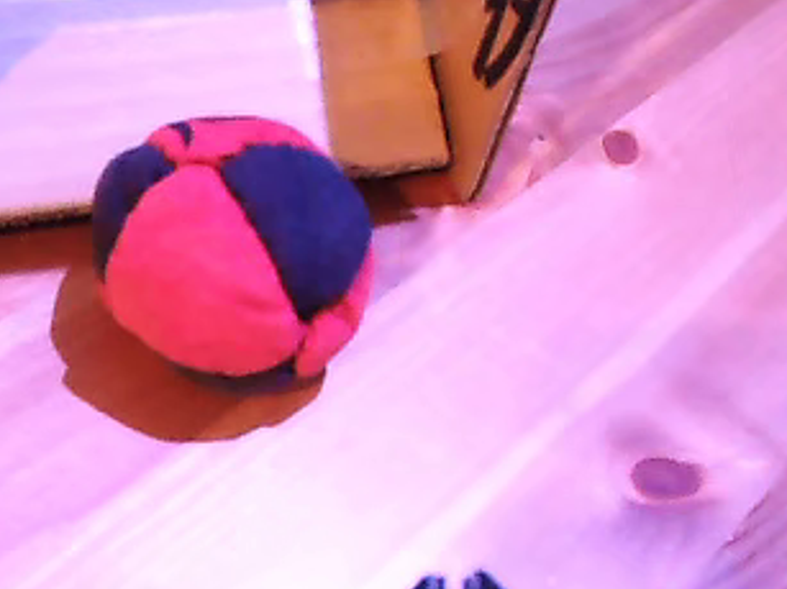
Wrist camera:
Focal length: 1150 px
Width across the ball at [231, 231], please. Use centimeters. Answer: Around 5 cm, I'd say.
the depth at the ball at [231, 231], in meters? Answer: It's about 0.21 m away.
